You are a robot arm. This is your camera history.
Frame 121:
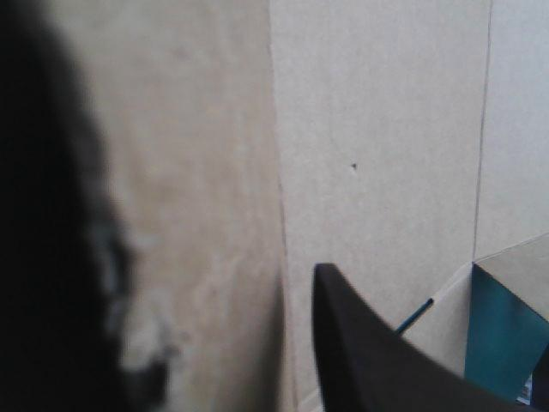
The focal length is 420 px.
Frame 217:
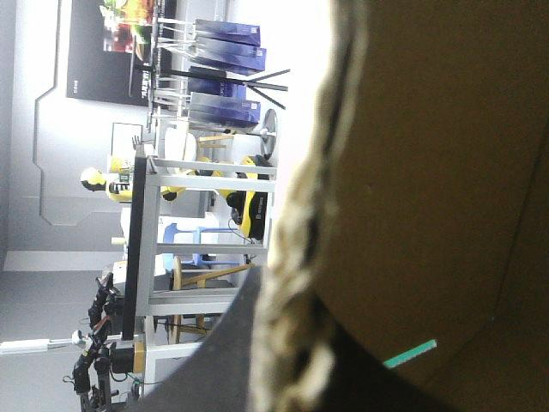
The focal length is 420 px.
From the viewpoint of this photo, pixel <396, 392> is 0.061 m away.
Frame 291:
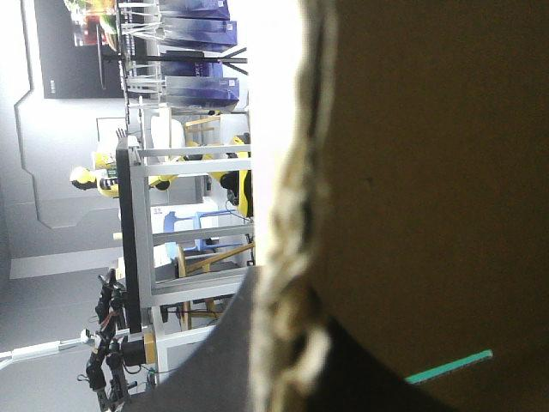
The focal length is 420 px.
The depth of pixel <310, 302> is 0.093 m.
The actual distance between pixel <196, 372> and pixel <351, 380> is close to 0.025 m.
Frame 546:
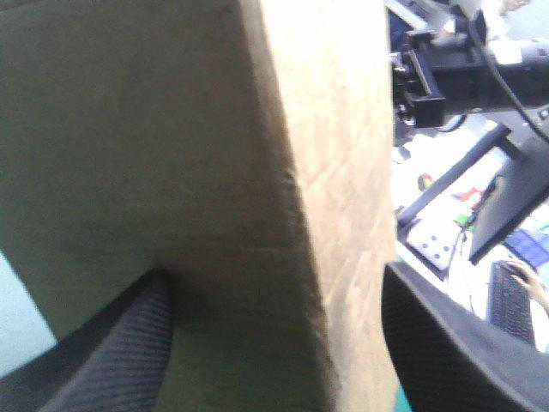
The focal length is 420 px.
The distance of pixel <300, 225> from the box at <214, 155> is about 0.026 m.
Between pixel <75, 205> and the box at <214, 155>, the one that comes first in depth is the box at <214, 155>.
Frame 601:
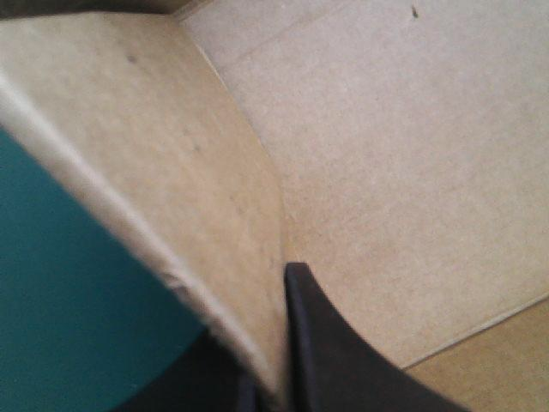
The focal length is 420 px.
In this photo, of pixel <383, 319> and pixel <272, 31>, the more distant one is pixel <383, 319>.
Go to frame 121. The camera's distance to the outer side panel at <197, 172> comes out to 0.109 m.
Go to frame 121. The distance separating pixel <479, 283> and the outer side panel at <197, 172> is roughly 0.246 m.
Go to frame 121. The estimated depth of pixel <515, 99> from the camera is 0.267 m.
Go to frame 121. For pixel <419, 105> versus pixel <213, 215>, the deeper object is pixel <419, 105>.
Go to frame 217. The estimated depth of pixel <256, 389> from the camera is 0.064 m.
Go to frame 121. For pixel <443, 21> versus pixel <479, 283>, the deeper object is pixel <479, 283>.
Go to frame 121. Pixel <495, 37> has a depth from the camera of 0.225 m.
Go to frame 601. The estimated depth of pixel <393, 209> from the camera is 0.211 m.
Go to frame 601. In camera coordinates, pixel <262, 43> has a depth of 0.187 m.
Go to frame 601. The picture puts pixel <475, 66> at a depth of 0.196 m.
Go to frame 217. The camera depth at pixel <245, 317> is 0.089 m.
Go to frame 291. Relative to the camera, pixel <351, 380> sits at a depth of 0.065 m.
